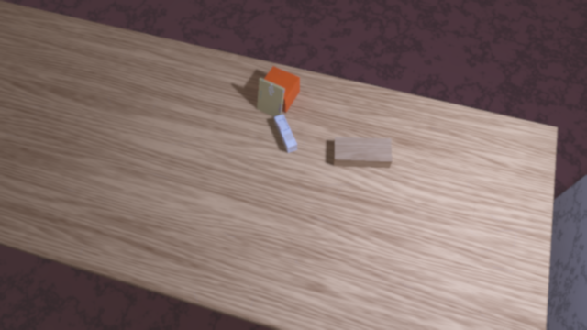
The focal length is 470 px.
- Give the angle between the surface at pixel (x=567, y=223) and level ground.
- 90 degrees.
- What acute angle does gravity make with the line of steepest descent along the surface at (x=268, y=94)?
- 16 degrees.
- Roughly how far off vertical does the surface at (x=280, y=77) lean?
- 90 degrees.
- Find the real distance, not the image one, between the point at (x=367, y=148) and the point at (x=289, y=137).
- 15.3 cm.
